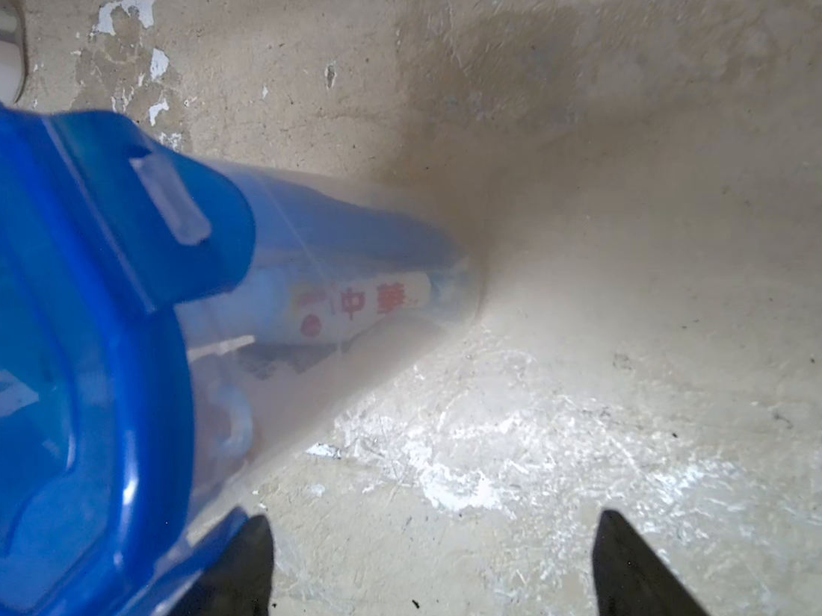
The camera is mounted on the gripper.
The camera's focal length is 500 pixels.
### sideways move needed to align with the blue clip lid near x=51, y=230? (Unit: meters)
left: 0.053

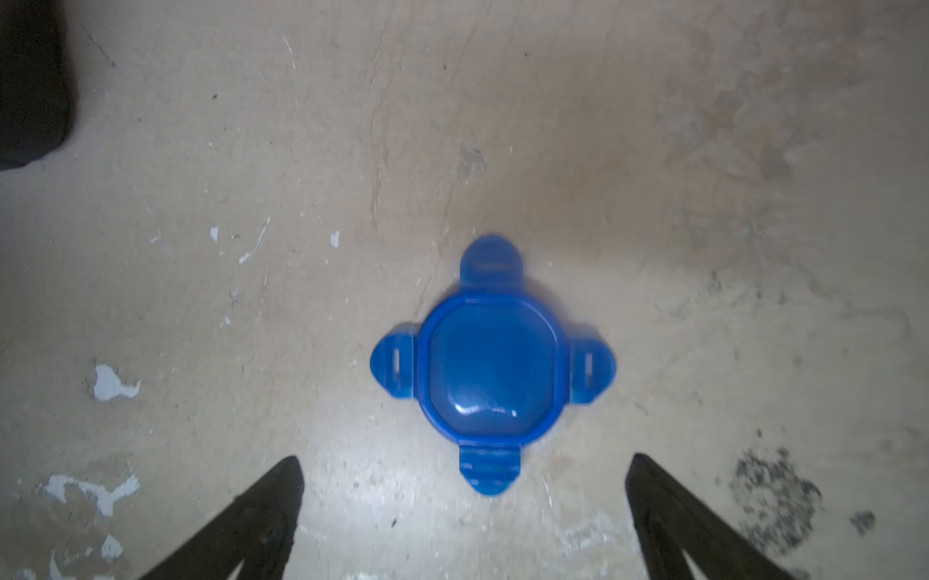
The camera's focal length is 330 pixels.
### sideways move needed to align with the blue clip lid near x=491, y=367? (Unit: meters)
right: 0.015

